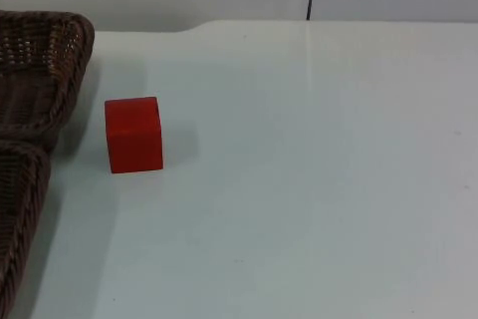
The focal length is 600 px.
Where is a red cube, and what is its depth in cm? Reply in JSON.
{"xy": [133, 135], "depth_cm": 54.0}
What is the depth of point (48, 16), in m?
0.628
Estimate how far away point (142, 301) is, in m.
0.477
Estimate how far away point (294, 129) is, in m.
0.605
